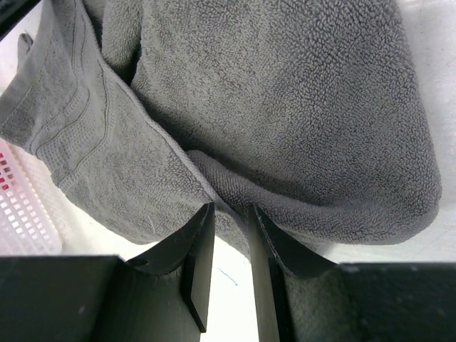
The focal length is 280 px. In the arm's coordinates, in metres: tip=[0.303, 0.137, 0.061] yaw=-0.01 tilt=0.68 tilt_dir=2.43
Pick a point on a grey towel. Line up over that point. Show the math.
Grey towel: pixel (288, 101)
Going straight down, the gripper lands at: (234, 206)
Gap right in the image ~ 0.021 m
Gap up in the image ~ 0.056 m
Image right, in the arm's axes = (cos(yaw), sin(yaw)) = (cos(-0.01), sin(-0.01)) = (1.000, -0.010)
Image up, in the arm's axes = (-sin(yaw), cos(yaw)) = (0.010, 1.000)
Move = gap right * image right + gap up * image up = 0.021 * (1.000, -0.010) + 0.056 * (0.010, 1.000) = (0.022, 0.056) m
New position = tip + move = (0.303, 0.137) + (0.022, 0.056) = (0.325, 0.193) m
Distance to move = sqrt(0.022**2 + 0.056**2) = 0.060 m
Lined up before the move (within 0.02 m)? 0.060 >= 0.02, so no
